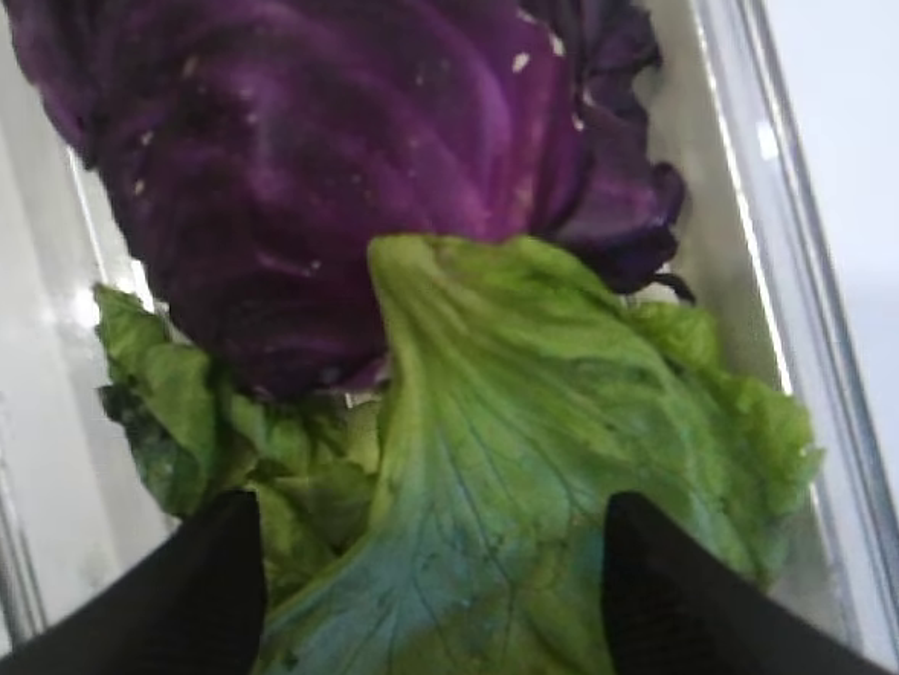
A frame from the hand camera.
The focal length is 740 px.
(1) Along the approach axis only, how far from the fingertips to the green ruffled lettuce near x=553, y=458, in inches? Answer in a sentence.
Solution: In the gripper's forward direction, the gap from the tips to the green ruffled lettuce near x=553, y=458 measures 0.8 inches.
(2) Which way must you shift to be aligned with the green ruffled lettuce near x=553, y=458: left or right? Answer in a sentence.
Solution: To bring the tool in line with the green ruffled lettuce near x=553, y=458, nudge it right.
